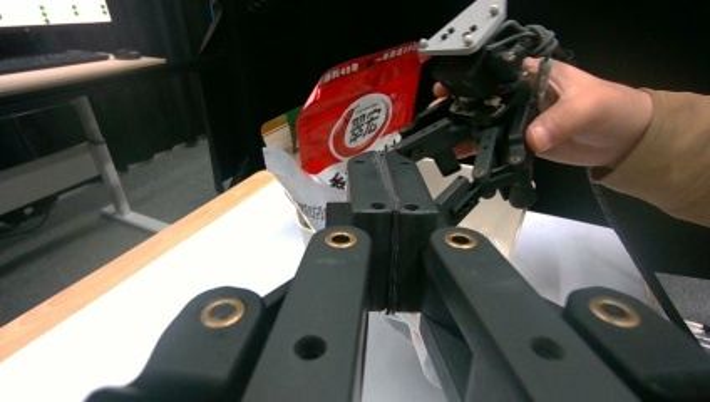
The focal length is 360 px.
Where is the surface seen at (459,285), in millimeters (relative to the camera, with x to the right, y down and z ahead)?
(19, 15, 64)

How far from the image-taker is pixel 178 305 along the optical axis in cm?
36.5

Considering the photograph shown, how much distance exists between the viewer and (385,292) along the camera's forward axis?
0.094m

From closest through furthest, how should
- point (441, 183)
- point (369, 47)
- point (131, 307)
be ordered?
1. point (131, 307)
2. point (441, 183)
3. point (369, 47)

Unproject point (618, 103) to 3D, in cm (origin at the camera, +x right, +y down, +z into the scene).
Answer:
(17.3, -6.5, 23.6)

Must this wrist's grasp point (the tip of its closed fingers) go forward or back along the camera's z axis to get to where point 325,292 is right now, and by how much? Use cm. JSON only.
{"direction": "back", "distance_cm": 4.5}

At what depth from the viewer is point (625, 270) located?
39.8cm

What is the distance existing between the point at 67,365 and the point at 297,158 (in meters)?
0.268

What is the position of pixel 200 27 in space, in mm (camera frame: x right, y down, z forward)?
(-1004, -1128, 2341)

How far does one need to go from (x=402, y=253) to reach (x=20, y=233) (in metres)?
2.246

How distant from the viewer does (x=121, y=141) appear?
2.184 metres

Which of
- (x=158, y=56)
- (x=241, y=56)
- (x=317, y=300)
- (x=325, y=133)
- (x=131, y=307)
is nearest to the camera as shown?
(x=317, y=300)

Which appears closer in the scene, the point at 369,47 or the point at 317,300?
the point at 317,300

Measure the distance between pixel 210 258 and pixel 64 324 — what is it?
14.5cm

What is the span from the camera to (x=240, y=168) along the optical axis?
1.598 meters

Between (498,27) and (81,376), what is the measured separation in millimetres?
411

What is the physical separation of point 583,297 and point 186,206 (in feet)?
6.589

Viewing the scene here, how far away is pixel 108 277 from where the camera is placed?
411 mm

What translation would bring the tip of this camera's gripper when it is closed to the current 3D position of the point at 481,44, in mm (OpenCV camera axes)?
(74, -93, 117)

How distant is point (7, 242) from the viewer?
5.335 ft

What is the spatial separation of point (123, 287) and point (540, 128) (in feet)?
1.396

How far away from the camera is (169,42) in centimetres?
219.8

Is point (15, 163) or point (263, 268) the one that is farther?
point (15, 163)

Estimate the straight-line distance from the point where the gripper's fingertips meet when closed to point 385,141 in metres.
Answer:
0.302

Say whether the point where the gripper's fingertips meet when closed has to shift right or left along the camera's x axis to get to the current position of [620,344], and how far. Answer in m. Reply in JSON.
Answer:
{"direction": "right", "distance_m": 0.033}

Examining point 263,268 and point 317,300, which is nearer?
point 317,300

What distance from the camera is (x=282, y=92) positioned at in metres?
1.382
